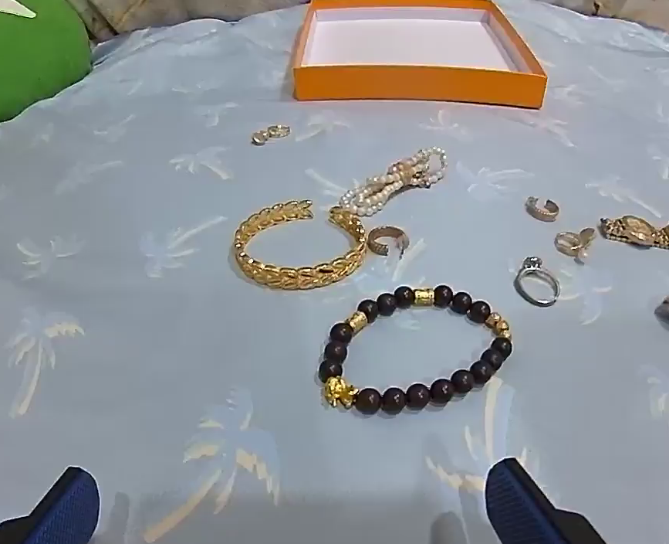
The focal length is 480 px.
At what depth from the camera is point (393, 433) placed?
0.143 meters

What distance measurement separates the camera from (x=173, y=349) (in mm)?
171

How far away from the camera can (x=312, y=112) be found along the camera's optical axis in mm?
350

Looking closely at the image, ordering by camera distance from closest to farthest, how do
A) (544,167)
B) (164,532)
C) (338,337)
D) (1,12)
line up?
1. (164,532)
2. (338,337)
3. (544,167)
4. (1,12)

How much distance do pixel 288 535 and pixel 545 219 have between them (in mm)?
198

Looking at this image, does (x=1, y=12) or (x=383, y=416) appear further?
(x=1, y=12)

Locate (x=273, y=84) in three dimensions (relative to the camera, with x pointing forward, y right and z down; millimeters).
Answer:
(403, -51, -169)

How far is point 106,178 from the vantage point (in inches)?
11.37

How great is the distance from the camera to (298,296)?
0.192 metres

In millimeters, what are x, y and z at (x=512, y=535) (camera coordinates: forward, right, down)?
(90, 42, 57)

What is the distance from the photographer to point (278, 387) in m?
0.158

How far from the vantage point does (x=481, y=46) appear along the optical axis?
0.447m

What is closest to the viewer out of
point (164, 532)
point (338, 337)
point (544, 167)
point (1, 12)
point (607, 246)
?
point (164, 532)

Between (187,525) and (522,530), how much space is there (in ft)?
0.302

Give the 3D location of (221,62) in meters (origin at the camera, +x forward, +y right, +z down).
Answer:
(0.445, -0.109, -0.217)

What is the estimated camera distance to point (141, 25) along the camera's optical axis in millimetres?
562

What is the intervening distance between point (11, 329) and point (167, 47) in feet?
1.305

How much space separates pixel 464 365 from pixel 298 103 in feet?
0.908

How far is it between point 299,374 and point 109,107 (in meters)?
0.372

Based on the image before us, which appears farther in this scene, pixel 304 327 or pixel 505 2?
pixel 505 2

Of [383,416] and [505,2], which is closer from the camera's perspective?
[383,416]

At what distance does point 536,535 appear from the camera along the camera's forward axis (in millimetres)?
79

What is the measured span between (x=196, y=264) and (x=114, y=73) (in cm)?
37.3
